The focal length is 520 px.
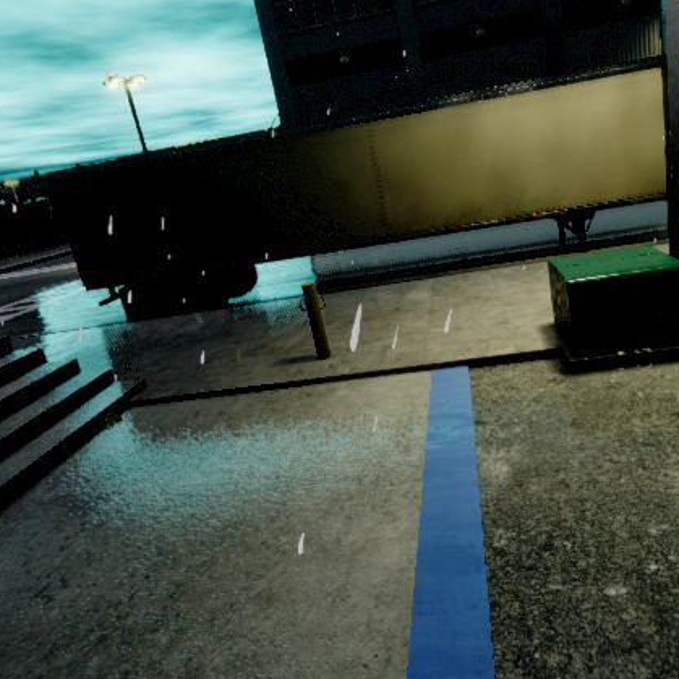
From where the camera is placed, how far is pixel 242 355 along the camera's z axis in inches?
359

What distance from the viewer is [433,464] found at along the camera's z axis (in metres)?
4.99

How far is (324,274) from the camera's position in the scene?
15.9m

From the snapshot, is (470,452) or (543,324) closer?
(470,452)

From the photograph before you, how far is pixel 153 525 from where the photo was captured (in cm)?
518

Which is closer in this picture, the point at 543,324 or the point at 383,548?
the point at 383,548

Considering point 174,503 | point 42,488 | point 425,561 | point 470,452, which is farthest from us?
point 42,488

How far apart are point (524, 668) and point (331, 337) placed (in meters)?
6.41

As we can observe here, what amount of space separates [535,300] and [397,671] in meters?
6.70

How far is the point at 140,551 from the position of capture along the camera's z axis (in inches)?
192

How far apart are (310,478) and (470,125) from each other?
828 centimetres

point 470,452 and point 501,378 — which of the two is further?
point 501,378

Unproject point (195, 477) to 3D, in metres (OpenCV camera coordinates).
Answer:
(-1.47, 1.41, 5.84)

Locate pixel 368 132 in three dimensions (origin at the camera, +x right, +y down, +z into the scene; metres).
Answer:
(0.66, -4.48, 10.78)

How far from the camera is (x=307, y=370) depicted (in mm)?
7796

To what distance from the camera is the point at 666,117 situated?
5.91m

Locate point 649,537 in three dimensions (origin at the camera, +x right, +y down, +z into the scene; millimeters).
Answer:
(2221, 1403, 3583)

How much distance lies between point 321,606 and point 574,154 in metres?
9.86

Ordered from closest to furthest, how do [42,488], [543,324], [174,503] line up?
[174,503]
[42,488]
[543,324]

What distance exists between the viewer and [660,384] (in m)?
5.39

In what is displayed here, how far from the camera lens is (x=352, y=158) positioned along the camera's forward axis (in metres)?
11.1

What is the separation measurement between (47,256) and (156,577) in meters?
45.8

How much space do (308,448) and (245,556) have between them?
1.56 metres
